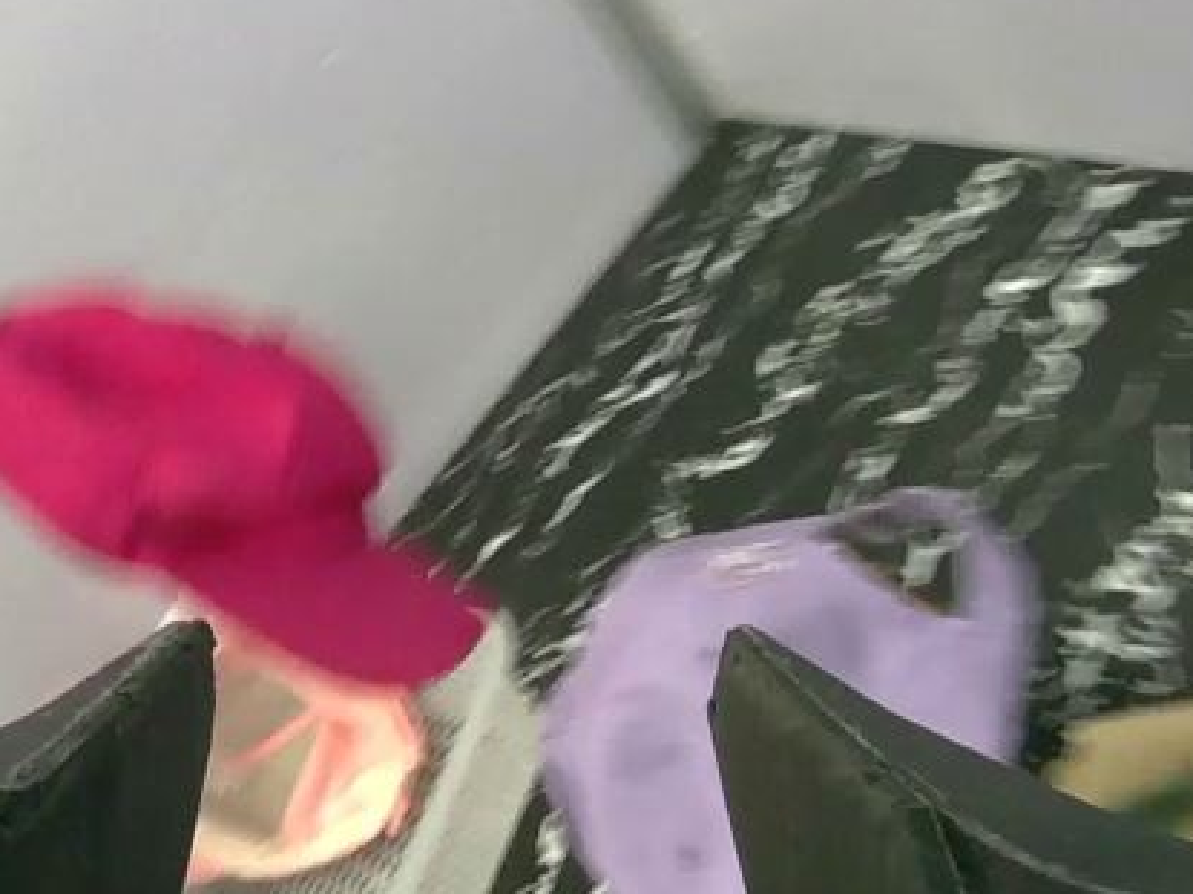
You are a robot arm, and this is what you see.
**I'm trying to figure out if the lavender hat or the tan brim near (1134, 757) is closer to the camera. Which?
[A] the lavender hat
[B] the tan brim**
B

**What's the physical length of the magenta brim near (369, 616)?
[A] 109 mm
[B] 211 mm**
A

